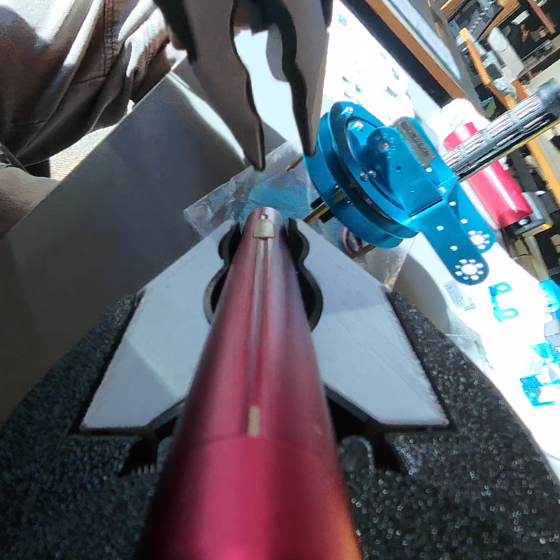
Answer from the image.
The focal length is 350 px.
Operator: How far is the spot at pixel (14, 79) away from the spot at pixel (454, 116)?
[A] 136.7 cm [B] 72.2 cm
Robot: B
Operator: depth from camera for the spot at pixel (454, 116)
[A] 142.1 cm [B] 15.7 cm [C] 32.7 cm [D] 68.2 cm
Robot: D
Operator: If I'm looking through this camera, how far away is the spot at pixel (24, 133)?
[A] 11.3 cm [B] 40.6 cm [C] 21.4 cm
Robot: B
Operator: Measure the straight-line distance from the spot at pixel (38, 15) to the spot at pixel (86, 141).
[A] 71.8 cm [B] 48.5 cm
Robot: B
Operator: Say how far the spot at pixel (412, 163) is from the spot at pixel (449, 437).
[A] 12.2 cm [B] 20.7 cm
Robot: B
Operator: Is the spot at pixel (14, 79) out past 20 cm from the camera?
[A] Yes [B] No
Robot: A
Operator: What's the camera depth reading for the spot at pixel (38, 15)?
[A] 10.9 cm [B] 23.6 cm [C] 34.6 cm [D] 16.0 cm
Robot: C
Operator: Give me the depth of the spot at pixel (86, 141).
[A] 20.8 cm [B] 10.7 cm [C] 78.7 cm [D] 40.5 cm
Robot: C
